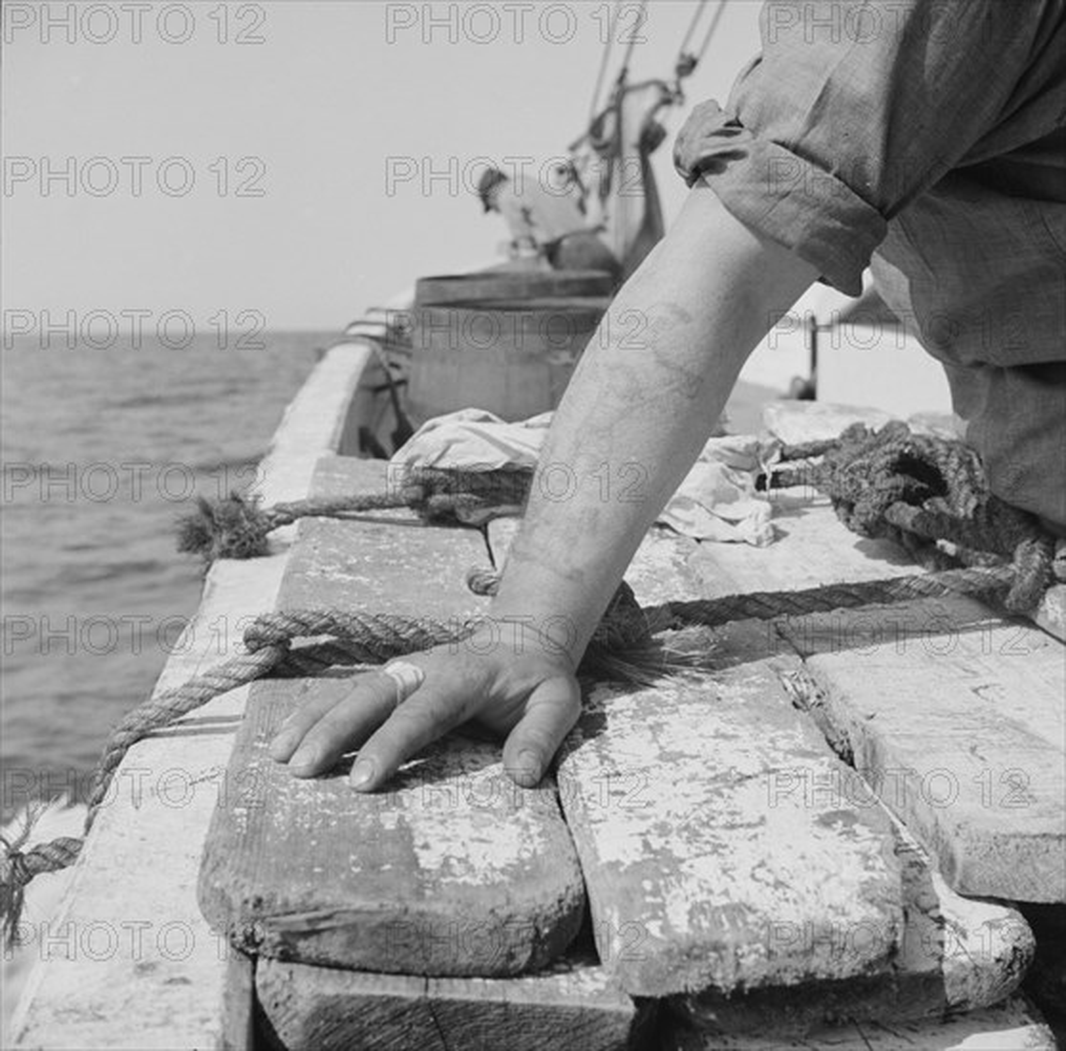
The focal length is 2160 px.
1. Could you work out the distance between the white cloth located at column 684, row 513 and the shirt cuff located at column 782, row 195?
~0.50 meters
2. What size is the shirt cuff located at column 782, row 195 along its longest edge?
~0.14 meters
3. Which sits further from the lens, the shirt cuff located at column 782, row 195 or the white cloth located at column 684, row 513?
the white cloth
